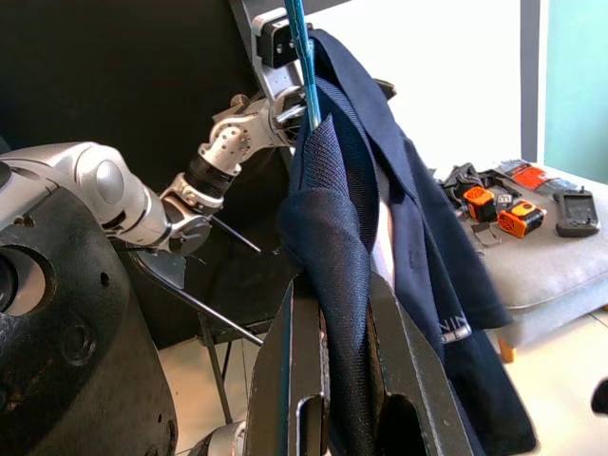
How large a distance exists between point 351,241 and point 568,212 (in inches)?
43.35

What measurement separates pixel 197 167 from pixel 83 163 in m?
0.153

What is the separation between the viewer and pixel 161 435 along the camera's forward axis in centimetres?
30.5

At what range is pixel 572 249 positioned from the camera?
910 mm

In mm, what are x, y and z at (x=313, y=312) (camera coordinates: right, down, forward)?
(2, 18, 75)

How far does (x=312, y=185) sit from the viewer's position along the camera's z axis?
0.098 meters

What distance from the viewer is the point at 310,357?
0.067 m

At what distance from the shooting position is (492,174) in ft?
3.822

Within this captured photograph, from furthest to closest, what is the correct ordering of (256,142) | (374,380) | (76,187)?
(256,142)
(76,187)
(374,380)

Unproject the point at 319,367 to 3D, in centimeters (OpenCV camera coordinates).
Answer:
(0.3, 2.5, 6.5)

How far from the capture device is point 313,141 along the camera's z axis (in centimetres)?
10.6

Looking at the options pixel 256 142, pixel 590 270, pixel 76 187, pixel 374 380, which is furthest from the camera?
pixel 590 270

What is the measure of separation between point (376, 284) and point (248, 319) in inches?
36.19

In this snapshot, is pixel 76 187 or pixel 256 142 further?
pixel 256 142

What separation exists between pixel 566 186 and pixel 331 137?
1.177 metres

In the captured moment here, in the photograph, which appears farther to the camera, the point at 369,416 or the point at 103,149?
the point at 103,149

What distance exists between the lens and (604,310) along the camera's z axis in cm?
109.1

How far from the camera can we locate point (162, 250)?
471mm

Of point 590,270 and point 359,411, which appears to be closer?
point 359,411

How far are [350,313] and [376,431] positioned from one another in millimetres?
21

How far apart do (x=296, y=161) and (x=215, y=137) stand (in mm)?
366

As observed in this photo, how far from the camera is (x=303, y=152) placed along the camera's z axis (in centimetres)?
10.6

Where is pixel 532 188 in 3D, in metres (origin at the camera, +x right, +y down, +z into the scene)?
(0.656, -0.091, 1.101)
